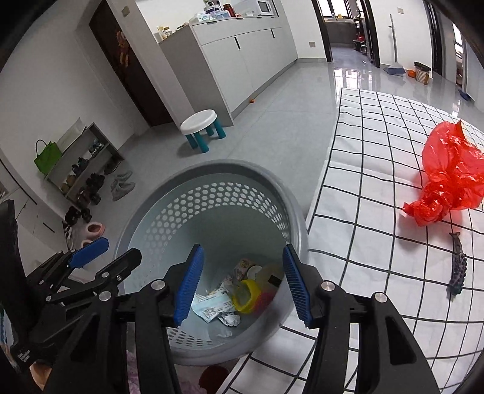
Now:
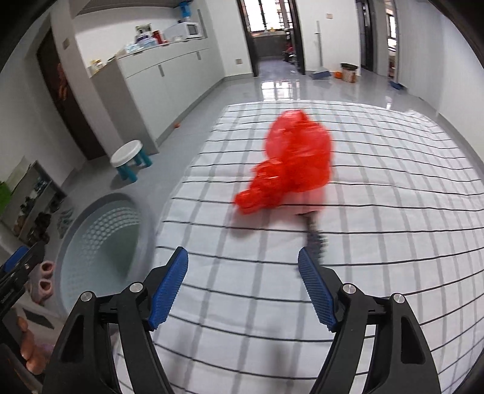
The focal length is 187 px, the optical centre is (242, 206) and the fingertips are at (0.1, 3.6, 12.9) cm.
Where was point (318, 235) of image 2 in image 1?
[463, 258]
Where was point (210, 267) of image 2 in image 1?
[384, 283]
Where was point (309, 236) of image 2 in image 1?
[457, 258]
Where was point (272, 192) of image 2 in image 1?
[444, 208]
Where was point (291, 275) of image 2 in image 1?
[444, 295]
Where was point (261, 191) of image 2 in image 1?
[441, 206]
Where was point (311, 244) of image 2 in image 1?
[460, 267]
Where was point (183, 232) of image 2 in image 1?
[349, 235]
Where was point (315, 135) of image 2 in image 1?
[476, 158]
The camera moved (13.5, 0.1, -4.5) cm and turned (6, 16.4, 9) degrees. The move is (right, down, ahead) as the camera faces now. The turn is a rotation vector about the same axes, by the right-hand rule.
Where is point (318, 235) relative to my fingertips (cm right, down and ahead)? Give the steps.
Same point in image 1: (463, 258)
Lens distortion: too large to triangulate
Depth by eye ≈ 18.1 cm
Right of the camera ≈ 7.8 cm
Down from the camera ≈ 3.0 cm
Offset = (right, down, depth) − fingertips = (7.8, 3.0, 18.1) − (0.1, 3.6, 12.9) = (7.7, -0.6, 5.2) cm
Is that point where the fingertips would close? no
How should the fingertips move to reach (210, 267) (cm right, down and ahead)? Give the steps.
Same point in image 1: (384, 283)
Lens distortion: too large to triangulate
Depth by eye ≈ 19.4 cm
Right of the camera ≈ -3.5 cm
Down from the camera ≈ 6.7 cm
Offset = (right, down, depth) − fingertips = (-3.5, 6.7, 19.4) − (0.1, 3.6, 12.9) = (-3.6, 3.1, 6.5) cm
Is that point where the fingertips would close? no
